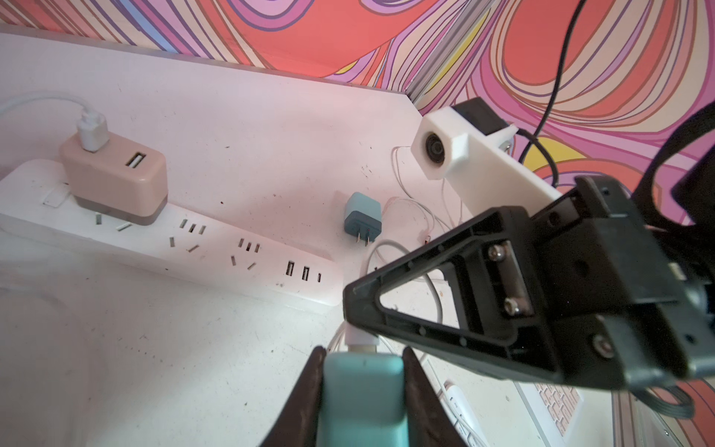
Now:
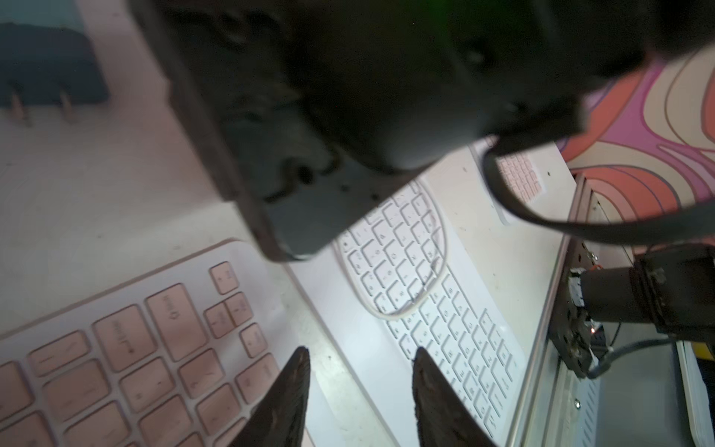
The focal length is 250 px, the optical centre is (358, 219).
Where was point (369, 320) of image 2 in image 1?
out of view
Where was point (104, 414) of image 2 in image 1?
out of view
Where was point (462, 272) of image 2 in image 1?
out of view
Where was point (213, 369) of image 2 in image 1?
out of view
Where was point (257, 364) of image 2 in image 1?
out of view
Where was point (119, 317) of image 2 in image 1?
out of view
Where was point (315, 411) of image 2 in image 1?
out of view
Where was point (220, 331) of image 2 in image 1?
out of view
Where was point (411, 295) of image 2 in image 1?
out of view
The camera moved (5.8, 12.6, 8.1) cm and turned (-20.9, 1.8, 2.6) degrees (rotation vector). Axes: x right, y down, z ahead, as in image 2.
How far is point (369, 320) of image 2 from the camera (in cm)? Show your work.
Match in image 1: out of view, so can't triangulate
Estimated depth ≈ 16.4 cm
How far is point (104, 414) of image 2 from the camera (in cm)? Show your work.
Match in image 1: out of view, so can't triangulate
Estimated depth ≈ 9.4 cm
